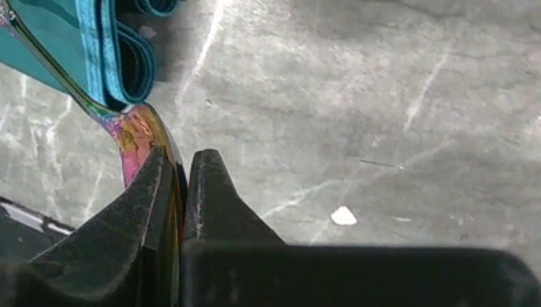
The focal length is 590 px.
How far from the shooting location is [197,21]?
21.8 centimetres

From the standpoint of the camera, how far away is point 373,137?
8.39 inches

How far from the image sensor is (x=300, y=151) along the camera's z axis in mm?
231

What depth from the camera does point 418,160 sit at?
21.1 cm

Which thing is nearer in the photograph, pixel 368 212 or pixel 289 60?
pixel 289 60

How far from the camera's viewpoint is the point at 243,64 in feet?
0.722

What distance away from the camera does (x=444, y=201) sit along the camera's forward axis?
0.216 metres

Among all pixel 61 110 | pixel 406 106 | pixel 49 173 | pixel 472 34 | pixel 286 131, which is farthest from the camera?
pixel 49 173

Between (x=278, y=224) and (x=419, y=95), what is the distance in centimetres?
9.0

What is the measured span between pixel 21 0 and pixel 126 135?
8.8cm

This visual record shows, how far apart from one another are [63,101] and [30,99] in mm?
24

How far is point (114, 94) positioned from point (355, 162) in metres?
0.092

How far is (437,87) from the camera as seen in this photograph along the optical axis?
0.192m

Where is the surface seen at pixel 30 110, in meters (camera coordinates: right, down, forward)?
(-0.124, -0.022, 0.293)

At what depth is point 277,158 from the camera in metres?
0.238

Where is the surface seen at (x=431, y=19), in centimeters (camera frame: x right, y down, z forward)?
(4.9, -4.1, 18.1)

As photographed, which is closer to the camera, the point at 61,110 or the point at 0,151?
the point at 61,110

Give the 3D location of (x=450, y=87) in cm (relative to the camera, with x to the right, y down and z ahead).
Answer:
(5.6, -2.1, 19.0)

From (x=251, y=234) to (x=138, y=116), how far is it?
74mm

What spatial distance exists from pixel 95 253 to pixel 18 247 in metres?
0.326

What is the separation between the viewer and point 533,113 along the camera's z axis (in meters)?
0.184

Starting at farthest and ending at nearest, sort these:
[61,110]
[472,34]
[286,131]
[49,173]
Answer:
[49,173]
[61,110]
[286,131]
[472,34]

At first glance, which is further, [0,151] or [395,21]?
[0,151]
